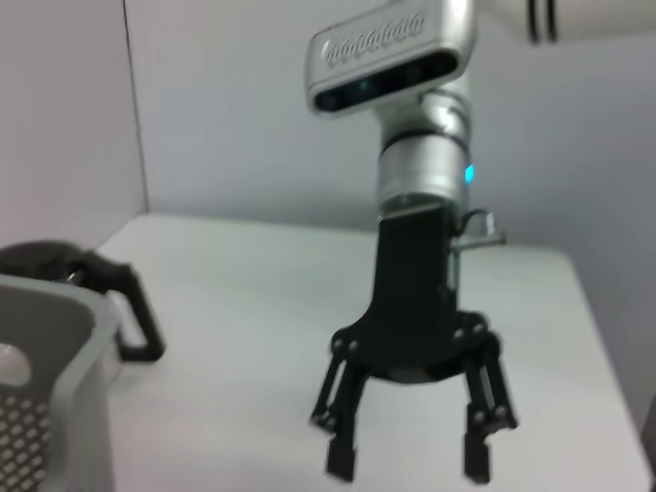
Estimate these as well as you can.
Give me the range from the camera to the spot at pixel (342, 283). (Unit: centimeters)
Roughly 70.5 centimeters.
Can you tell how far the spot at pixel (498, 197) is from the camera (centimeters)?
Roughly 83.9 centimeters.
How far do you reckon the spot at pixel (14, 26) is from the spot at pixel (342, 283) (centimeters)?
Roughly 41.7 centimeters.
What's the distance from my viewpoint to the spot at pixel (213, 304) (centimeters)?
Roughly 66.0 centimeters.
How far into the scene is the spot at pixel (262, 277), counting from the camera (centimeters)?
Roughly 71.6 centimeters.
